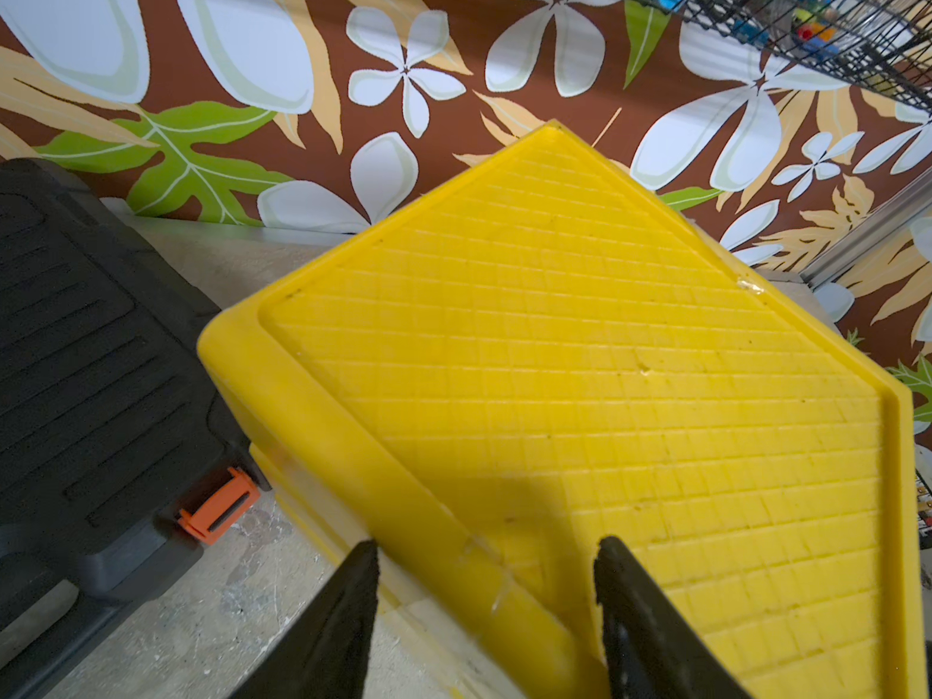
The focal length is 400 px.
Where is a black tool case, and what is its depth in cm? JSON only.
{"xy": [86, 435], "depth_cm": 20.2}
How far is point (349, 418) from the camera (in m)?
0.096
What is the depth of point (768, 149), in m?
0.462
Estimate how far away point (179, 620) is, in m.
0.234
